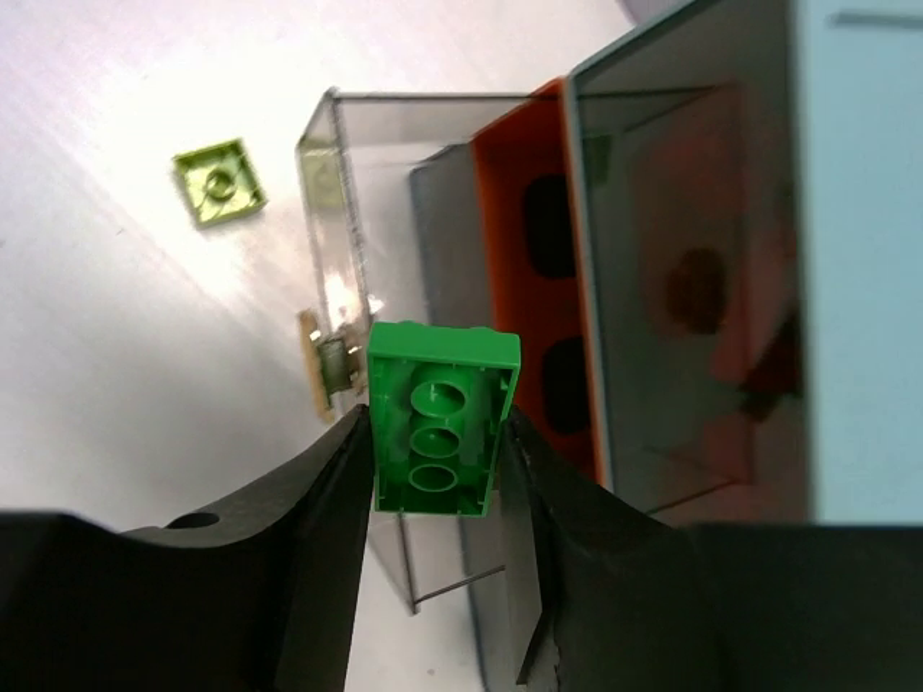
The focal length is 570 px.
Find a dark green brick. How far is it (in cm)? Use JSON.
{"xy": [439, 418], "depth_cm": 13.1}
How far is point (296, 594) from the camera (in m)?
0.07
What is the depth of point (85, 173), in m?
0.26
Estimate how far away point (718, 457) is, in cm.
14.9
